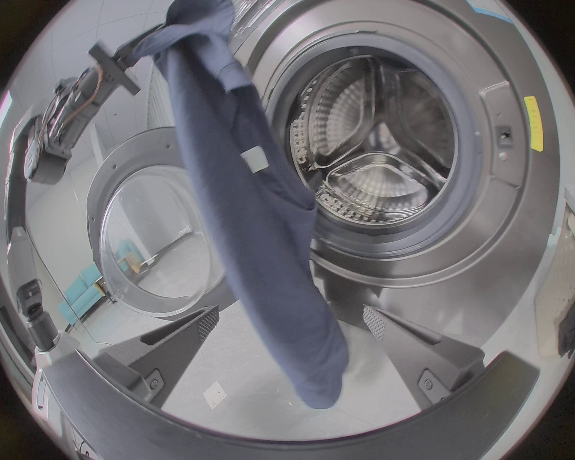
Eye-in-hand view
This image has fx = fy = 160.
sensor-to-surface at 158,205 distance (cm): 25.3
the surface at 381,129 camera range (cm): 34.2
the surface at 316,169 z-depth (cm): 55.1
which farther the surface at 387,154 vs the surface at 312,149: surface at 312,149
Euclidean distance the surface at 387,154 to the surface at 381,129 (cm): 7.1
the surface at 312,149–the surface at 316,169 distance (cm): 7.3
the surface at 305,134 farther than the surface at 429,237 by (cm): 32.6
